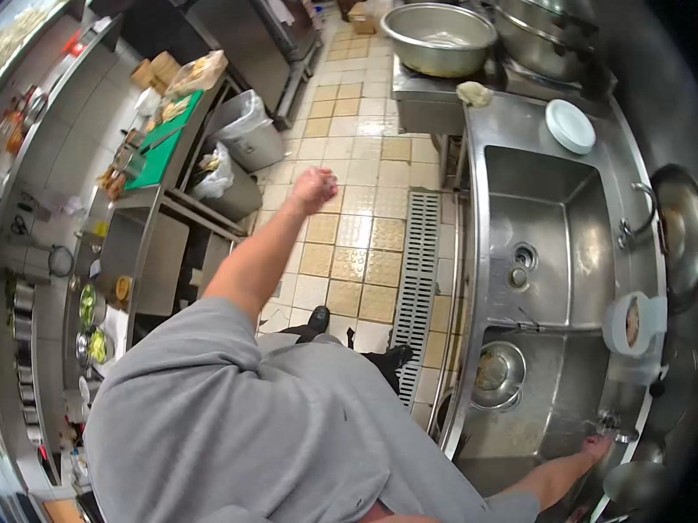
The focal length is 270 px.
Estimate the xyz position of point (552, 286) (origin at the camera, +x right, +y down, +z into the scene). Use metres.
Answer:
(0.802, 0.096, 0.823)

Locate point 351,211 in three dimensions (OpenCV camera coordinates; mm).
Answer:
(16, -337, 1780)

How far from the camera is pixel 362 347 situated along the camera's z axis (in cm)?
157.1

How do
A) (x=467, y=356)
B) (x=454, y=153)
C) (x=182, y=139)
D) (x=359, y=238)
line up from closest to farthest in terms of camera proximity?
(x=467, y=356), (x=182, y=139), (x=454, y=153), (x=359, y=238)

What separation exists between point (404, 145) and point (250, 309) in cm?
186.1

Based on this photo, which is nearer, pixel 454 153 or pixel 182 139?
pixel 182 139

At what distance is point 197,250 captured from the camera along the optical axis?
1495mm

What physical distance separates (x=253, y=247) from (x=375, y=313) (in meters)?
1.287

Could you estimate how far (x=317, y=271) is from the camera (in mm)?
1729

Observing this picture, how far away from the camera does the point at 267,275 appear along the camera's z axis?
383 millimetres

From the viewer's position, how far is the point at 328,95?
2220 mm

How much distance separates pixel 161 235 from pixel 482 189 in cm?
137.3

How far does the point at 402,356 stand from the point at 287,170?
1.626m

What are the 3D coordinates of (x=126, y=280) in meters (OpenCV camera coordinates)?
(-1.366, 0.124, 1.234)

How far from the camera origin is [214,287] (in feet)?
1.146

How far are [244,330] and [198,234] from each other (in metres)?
1.455

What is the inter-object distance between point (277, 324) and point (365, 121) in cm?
172.0

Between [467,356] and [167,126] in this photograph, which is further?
[167,126]

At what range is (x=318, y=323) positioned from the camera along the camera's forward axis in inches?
64.66

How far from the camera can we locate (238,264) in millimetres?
364

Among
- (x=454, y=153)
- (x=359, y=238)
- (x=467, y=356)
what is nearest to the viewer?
(x=467, y=356)

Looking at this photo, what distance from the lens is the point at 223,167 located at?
139.7cm
